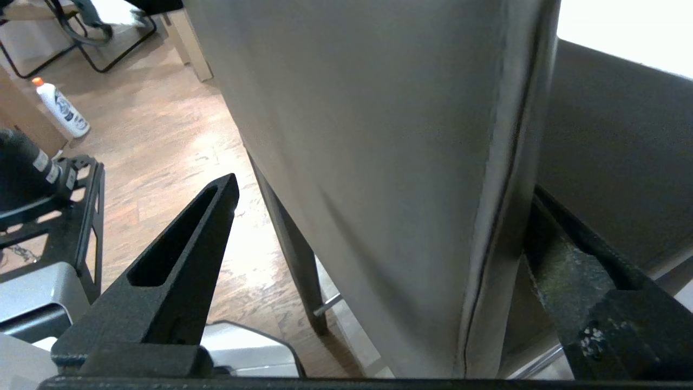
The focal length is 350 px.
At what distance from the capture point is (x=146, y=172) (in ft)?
4.05

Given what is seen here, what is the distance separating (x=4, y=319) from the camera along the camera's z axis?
31.1 cm

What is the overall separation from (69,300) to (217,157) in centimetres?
94.4

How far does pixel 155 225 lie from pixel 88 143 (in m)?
0.70

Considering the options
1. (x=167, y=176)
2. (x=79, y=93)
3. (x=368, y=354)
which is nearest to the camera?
(x=368, y=354)

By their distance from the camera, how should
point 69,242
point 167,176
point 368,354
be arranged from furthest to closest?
point 167,176
point 368,354
point 69,242

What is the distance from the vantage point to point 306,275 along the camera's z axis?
0.63m

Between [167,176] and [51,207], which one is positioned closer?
[51,207]

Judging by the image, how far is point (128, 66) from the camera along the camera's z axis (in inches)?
75.65

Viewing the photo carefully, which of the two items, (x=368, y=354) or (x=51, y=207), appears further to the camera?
(x=368, y=354)

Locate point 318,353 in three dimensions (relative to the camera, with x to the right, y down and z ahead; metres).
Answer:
(-0.063, 0.334, 0.722)

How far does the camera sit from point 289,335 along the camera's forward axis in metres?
0.76

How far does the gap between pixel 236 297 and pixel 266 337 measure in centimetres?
31.5

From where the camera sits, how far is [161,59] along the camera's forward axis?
6.281 feet

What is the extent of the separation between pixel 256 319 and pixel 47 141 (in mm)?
1244

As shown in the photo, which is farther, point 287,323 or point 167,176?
point 167,176

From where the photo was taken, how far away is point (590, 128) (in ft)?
0.91

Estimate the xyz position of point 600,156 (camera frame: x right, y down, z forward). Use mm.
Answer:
(189, -29, 256)

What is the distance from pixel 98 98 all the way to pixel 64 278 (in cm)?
174.5

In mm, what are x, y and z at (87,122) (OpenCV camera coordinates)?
(-1182, -327, 1549)

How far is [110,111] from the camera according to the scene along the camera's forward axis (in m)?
1.59

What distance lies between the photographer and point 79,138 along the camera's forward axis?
57.64 inches

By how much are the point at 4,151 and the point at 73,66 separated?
220.9 cm
